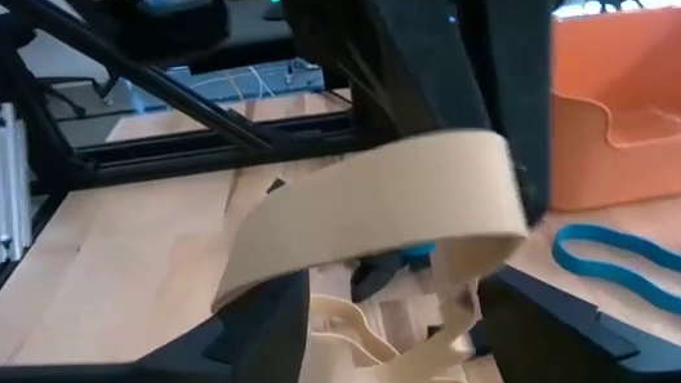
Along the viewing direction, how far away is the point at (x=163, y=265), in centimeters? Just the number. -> 37.0
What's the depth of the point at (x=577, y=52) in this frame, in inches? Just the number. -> 17.9
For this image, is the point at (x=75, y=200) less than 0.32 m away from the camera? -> No
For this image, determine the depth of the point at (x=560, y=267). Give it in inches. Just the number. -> 12.6
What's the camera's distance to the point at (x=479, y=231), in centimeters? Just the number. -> 5.9
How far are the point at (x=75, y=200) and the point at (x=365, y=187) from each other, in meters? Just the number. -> 0.507
